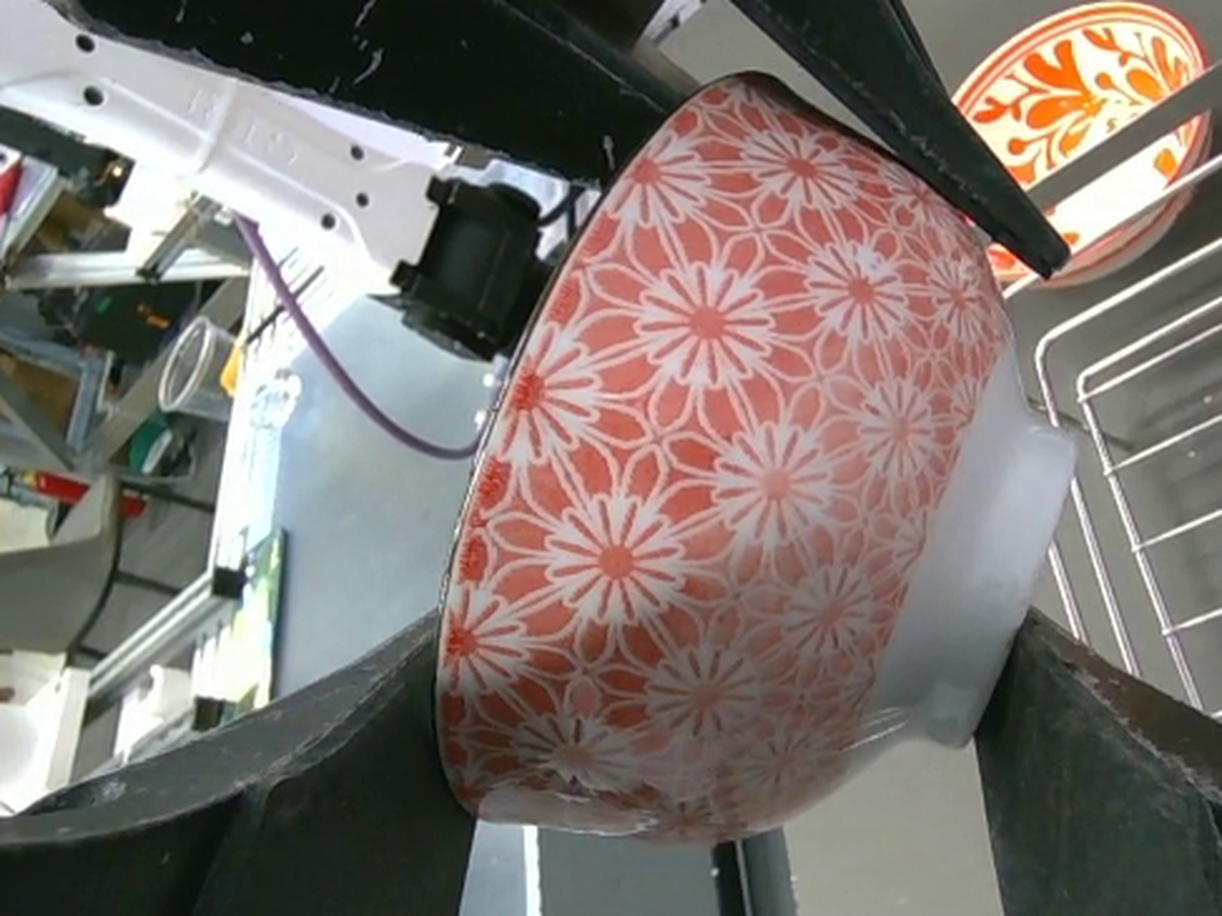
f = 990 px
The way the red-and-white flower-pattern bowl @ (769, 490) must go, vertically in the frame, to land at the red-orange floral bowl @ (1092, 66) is up.
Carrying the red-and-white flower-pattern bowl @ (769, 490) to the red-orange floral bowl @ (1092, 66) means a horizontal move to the right in the frame.
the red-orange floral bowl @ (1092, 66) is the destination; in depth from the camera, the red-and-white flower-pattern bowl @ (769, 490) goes farther
